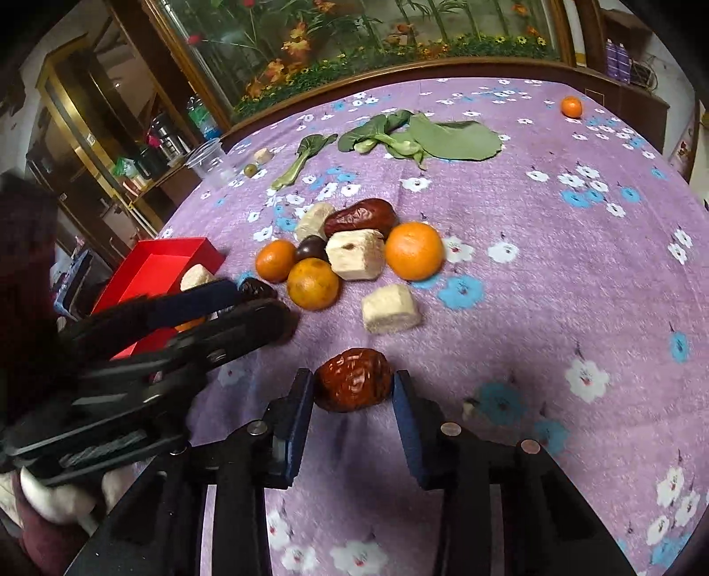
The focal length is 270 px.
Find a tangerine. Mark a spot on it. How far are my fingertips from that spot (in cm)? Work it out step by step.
Where the fingertips would meet: pixel (352, 380), depth ~ 12.9 cm
Tangerine: pixel (414, 253), depth ~ 14.7 cm
Ahead = object depth - fingertip depth = 14.7 - 12.9 = 1.8 cm
Right of the fingertips ~ 3.5 cm
Down from the fingertips ~ -6.6 cm
Straight-line distance = sqrt(ahead**2 + right**2 + down**2) = sqrt(1.8**2 + 3.5**2 + (-6.6)**2) = 7.7 cm
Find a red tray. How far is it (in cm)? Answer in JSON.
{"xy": [156, 265], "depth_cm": 32.8}
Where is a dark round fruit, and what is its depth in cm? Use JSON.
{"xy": [311, 247], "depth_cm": 18.3}
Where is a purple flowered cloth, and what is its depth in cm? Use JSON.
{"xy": [562, 331], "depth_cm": 11.1}
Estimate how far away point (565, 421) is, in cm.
8.8
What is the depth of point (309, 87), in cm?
97.5
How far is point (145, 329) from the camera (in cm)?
12.2
